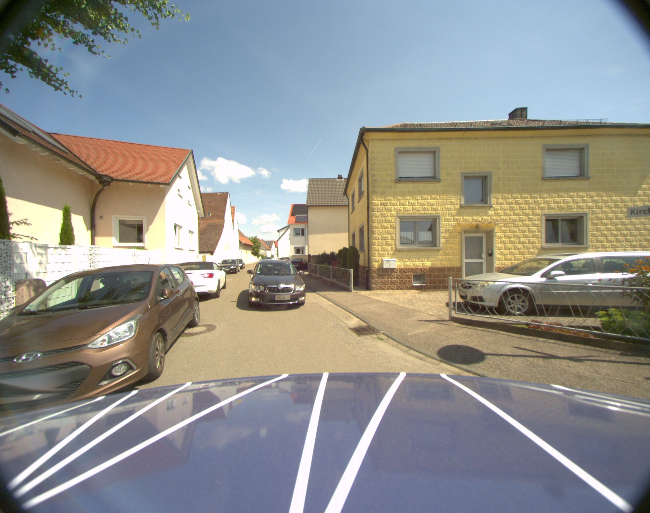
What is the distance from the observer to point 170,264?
1185cm

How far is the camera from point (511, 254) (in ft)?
31.5

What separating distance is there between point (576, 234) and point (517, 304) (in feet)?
26.4

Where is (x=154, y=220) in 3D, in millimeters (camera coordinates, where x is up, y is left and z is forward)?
(1848, 8206, 10934)

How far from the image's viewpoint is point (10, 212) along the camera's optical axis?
676cm

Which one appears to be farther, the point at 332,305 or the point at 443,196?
the point at 443,196

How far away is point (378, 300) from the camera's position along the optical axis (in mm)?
8471

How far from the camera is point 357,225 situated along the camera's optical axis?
45.8ft

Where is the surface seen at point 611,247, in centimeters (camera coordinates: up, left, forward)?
(50, -1196, 957)

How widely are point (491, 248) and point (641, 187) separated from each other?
21.9ft

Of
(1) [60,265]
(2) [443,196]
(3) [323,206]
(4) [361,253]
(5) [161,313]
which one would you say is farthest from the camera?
(3) [323,206]

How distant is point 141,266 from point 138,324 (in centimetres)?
803

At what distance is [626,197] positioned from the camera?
954 centimetres

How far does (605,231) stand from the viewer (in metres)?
9.60

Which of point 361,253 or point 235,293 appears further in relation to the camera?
point 361,253

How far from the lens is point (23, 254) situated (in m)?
4.51

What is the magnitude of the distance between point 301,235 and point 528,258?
94.7 ft

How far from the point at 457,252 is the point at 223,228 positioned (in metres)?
25.2

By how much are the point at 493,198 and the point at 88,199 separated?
17501 mm

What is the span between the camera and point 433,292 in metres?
9.49

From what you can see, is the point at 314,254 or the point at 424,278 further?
the point at 314,254

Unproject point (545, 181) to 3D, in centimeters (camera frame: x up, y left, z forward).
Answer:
(320, -912, 949)

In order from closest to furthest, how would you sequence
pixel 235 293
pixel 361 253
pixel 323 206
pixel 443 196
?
pixel 443 196 < pixel 235 293 < pixel 361 253 < pixel 323 206
